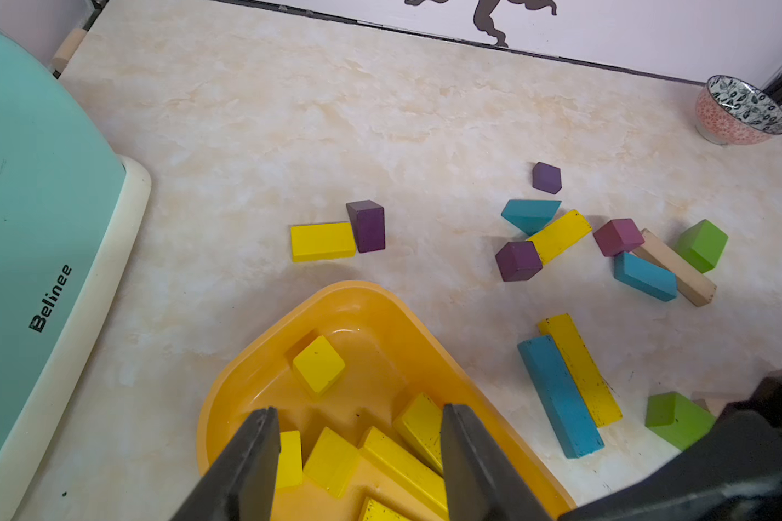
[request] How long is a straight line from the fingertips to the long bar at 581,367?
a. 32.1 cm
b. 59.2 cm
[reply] a.
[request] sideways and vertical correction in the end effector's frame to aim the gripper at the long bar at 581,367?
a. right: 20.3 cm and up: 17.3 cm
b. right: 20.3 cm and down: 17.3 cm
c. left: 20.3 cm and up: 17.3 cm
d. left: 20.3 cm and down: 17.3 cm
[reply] b.
